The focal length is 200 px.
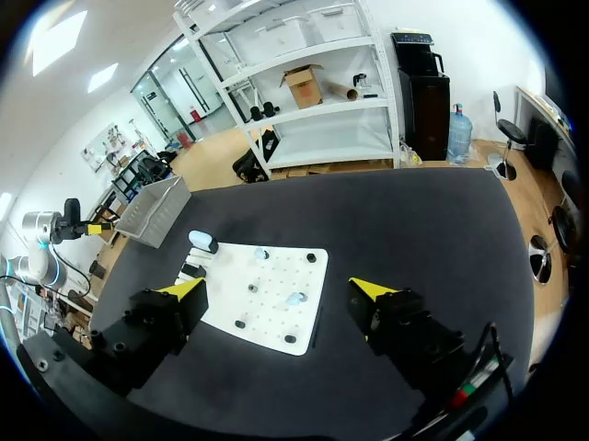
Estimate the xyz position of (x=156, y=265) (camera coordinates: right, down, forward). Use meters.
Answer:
(-0.335, 0.138, 0.427)

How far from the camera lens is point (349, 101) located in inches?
41.27

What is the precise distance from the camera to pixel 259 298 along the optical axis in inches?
10.72

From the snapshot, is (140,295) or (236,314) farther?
(236,314)

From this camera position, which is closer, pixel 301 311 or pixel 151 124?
pixel 301 311

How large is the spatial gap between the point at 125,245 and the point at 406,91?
1.906 metres

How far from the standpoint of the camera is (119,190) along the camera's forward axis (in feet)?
8.828

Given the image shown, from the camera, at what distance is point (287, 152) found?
5.711ft

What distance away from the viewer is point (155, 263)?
436mm

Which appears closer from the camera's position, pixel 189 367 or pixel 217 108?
pixel 189 367

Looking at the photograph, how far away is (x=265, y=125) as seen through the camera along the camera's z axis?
1.373 meters

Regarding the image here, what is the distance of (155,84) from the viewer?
9.367 ft

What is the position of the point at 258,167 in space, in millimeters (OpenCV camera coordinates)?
(-234, -440, 1796)

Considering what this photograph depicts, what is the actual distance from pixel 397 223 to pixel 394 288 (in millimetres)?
105

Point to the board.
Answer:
(276, 313)

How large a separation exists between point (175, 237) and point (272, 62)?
3.763ft

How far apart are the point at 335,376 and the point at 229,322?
17.6 centimetres

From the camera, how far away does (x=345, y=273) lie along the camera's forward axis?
0.836ft
